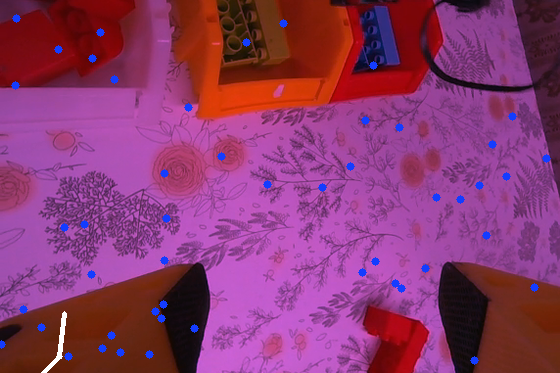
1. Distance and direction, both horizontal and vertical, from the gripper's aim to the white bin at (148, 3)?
9.9 cm to the left and 4.8 cm up
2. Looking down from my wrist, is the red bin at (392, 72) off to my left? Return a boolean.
false
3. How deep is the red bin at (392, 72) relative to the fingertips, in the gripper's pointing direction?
approximately 30.0 cm
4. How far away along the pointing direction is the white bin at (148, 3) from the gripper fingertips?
approximately 16.0 cm
